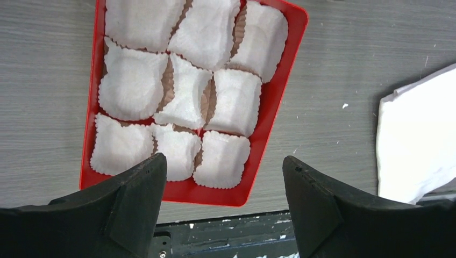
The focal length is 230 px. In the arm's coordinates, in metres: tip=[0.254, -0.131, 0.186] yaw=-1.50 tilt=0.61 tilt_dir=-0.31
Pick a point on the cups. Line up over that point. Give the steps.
Cups: at (188, 99)
Spot straight below the gripper: (194, 107)
Offset right in the picture ≈ -0.007 m
Offset up in the picture ≈ 0.011 m
Picture right, in the arm's axes = (cos(yaw), sin(yaw)) = (cos(-1.50), sin(-1.50)) = (0.071, -0.997)
Picture up, in the arm's axes = (-sin(yaw), cos(yaw)) = (0.997, 0.071)
Move = offset right × picture right + offset up × picture up = -0.007 × (0.071, -0.997) + 0.011 × (0.997, 0.071) = (0.010, 0.008) m
Goal = tip + move = (0.254, -0.131) + (0.010, 0.008) = (0.264, -0.123) m
Length of the move = √(0.010² + 0.008²) = 0.013 m
Lined up already (within 0.02 m)? 0.013 < 0.02, so yes
